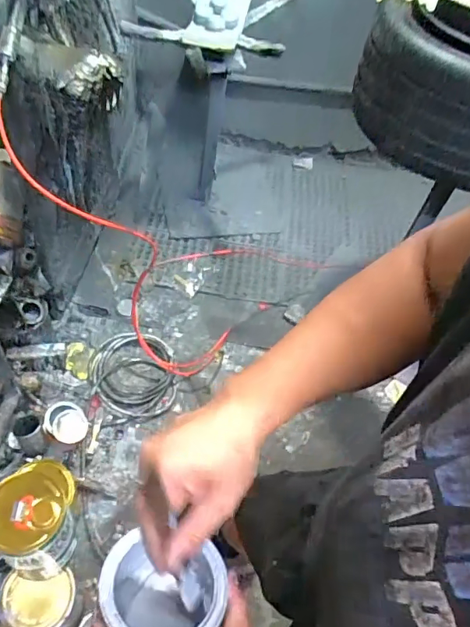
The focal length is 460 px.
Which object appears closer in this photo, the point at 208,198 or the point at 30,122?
the point at 30,122

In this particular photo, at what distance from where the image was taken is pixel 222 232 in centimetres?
220.8

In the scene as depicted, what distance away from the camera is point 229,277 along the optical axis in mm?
1966

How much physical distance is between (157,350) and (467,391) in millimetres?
1486

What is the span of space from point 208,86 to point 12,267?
4.220 feet

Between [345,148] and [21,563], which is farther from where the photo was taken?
[345,148]

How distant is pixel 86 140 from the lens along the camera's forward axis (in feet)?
3.81

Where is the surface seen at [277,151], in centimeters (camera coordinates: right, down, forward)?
(20.5, -84.6, 259.9)

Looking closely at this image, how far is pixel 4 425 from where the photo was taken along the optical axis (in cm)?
125.8

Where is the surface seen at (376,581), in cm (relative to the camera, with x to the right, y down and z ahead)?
(9.1, 17.5, 30.1)

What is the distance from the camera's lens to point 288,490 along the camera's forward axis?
0.70m

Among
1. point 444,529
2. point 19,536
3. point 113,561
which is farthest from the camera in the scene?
point 19,536

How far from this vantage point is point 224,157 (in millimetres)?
2654

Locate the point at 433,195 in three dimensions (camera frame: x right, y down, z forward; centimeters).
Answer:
(63.8, -37.7, 165.7)

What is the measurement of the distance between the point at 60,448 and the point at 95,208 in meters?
1.08

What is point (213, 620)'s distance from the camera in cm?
36.9

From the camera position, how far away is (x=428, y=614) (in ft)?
0.85

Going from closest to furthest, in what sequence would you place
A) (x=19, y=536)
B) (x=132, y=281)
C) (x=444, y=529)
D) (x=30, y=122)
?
(x=444, y=529) → (x=19, y=536) → (x=30, y=122) → (x=132, y=281)

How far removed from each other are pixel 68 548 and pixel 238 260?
132.6cm

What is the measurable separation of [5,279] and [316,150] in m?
2.04

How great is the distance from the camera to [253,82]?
7.219ft

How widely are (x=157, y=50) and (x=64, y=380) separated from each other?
3.936 feet

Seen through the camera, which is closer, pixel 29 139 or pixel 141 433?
pixel 29 139
